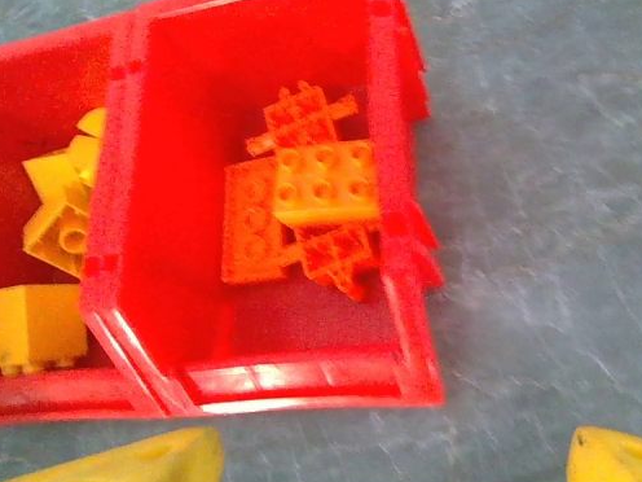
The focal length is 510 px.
Query: Splitting the photo down the middle, which half would be wrong to throw away if the part of the red tray at [184, 70] is needed, left or right?
Result: left
Query: Would you agree or disagree with calling it a mistake to say the orange lego at [253, 232] is left of the gripper from the camera's view?
Result: disagree
Query: To push the orange lego at [253, 232] away from the gripper, which side of it should your hand go on, right or left, as seen from the camera?
Result: right
